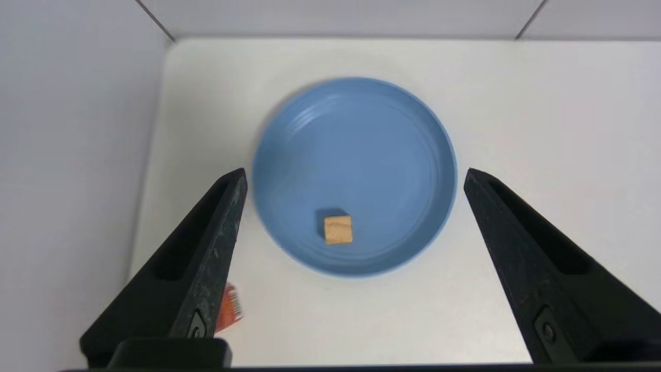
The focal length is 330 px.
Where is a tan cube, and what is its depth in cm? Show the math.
Pixel: (338, 233)
Edges: (337, 216), (339, 243)
Apparent size = sqrt((339 - 337)^2 + (243 - 216)^2) = 27 px
True size ≈ 2.6 cm
Distance from the camera = focal length * true size / apparent size = 330 * 2.6 / 27 = 31.8 cm
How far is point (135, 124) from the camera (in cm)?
36.0
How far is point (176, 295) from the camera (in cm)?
7.0
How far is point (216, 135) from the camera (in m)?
0.380
